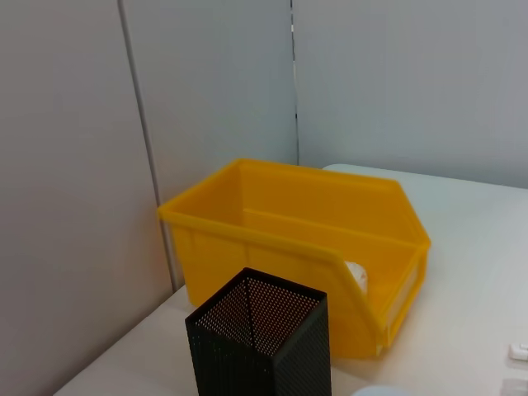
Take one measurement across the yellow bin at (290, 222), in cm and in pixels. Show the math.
Physical span ~ 23.9 cm
Edge pixels: (174, 240), (423, 277)
Apparent span = sqrt((423 - 174)**2 + (277 - 240)**2) = 252 px
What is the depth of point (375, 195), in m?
0.48
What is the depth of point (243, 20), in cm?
64.5
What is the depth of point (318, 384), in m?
0.36
